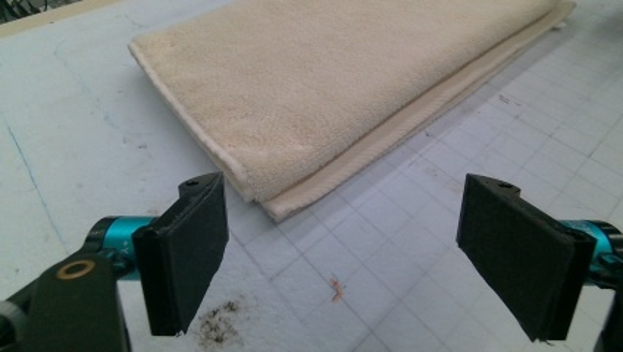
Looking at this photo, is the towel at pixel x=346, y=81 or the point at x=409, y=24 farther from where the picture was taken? The point at x=409, y=24
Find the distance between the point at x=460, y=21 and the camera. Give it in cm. Roughly 24.6 cm
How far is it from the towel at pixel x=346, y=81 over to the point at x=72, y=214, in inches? Roughly 7.0 in
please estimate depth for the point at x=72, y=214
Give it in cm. Roughly 17.5 cm
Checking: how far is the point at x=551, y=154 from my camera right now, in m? Roughly 0.202 m
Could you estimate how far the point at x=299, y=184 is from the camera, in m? Roughly 0.176 m
